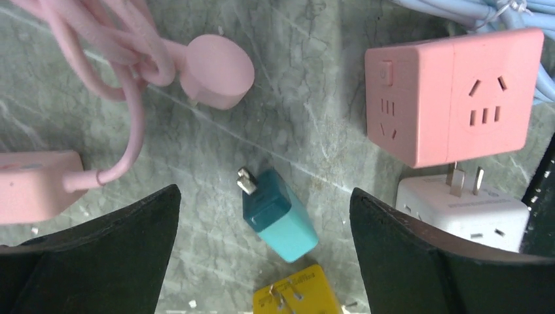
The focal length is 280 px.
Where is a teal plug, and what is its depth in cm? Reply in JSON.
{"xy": [280, 222], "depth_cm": 16.0}
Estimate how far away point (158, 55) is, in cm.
12.5
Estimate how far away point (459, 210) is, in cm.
16.1
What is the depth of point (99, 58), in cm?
15.8
